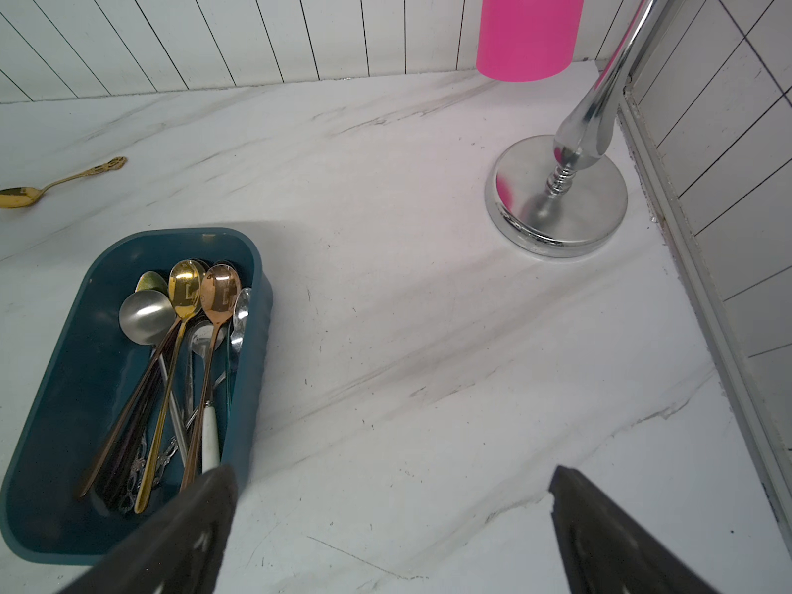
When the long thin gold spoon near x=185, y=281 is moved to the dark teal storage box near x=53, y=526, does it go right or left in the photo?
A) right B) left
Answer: B)
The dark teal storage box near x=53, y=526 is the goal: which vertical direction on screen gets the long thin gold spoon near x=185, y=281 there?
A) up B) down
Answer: B)
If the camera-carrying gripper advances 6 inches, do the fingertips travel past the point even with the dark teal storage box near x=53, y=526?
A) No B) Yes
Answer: B)
